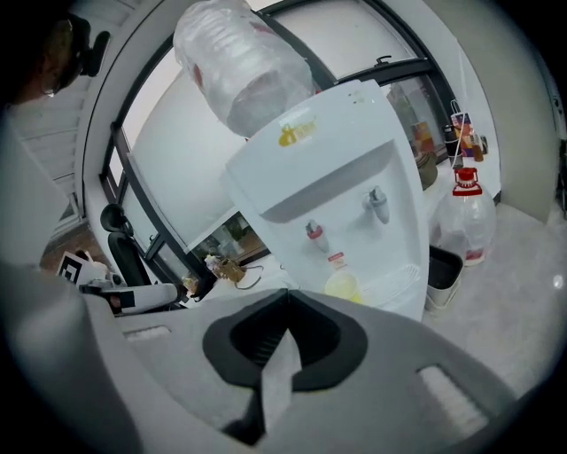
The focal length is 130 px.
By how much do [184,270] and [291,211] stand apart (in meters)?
1.844

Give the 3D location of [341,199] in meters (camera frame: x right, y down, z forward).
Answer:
(0.099, -0.045, 0.227)

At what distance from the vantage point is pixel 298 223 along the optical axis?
0.247 meters

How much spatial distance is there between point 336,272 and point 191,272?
145.8 centimetres

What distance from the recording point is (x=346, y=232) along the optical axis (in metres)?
0.251

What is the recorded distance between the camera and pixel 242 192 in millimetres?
211

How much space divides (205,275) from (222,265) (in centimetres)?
51.6

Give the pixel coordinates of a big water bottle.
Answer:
[240,63]

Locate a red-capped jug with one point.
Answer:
[465, 223]

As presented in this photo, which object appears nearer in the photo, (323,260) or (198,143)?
(323,260)

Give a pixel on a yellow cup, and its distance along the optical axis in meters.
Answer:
[343, 286], 0.264 meters

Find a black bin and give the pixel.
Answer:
(443, 270)

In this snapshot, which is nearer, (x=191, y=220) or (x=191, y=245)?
(x=191, y=220)

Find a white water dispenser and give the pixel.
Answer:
(328,178)

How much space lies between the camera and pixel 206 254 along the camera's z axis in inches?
49.13

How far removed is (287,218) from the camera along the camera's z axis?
0.781 ft

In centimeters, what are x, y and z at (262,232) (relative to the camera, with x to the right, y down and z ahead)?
(-4.2, 1.5, 23.8)

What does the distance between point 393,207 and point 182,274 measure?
212.5 centimetres

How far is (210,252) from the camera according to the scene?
1.254 metres

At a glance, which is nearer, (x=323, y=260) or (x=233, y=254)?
(x=323, y=260)

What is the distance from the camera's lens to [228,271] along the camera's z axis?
2.995 feet

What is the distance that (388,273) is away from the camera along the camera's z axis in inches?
10.30
